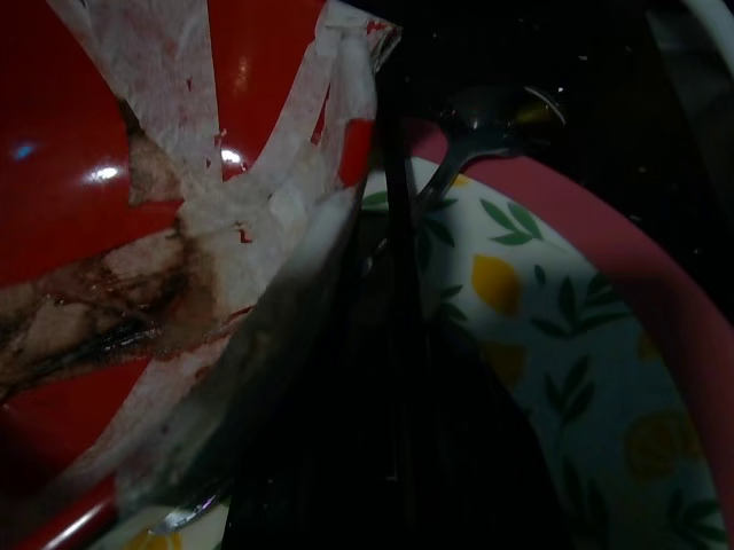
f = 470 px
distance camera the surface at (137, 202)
127 mm.
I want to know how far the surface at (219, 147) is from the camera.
124 mm.
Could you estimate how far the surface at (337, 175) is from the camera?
62 mm.
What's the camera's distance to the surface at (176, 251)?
121 mm.
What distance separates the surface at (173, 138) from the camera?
124 mm.
